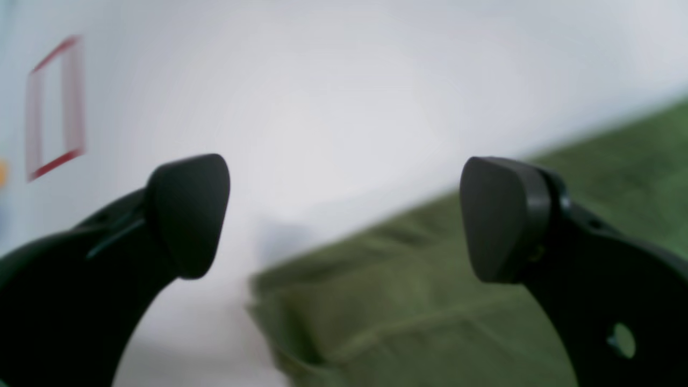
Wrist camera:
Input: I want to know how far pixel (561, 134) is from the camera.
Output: About 0.188 metres
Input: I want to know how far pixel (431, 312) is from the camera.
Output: About 0.202 metres
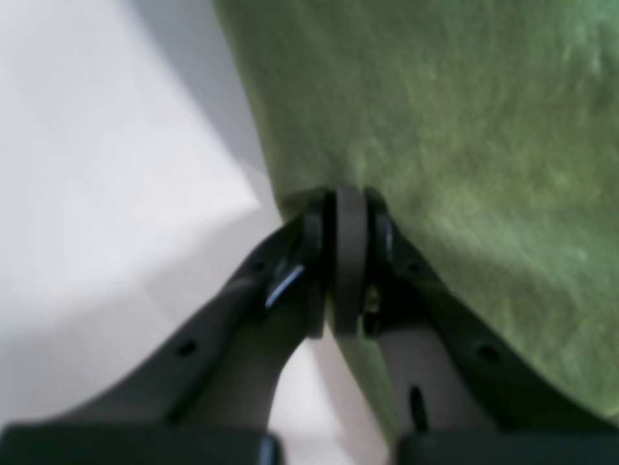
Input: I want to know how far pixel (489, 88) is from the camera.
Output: About 0.120 metres
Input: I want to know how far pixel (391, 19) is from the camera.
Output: About 0.117 metres
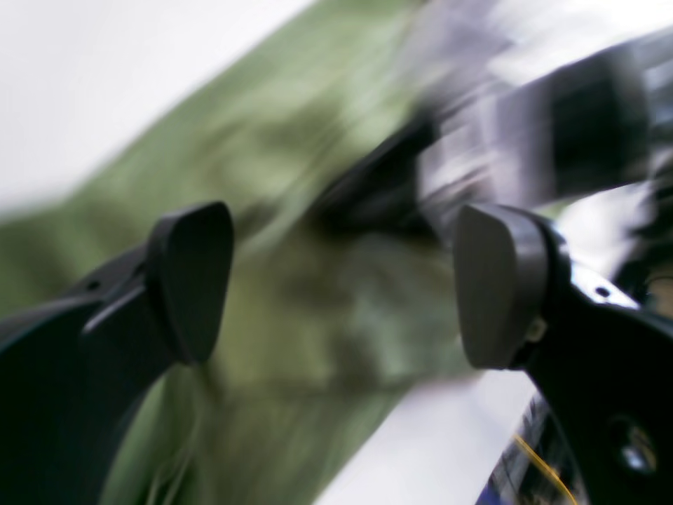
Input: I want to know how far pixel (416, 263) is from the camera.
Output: About 0.240 metres
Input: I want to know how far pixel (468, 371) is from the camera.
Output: About 0.233 metres
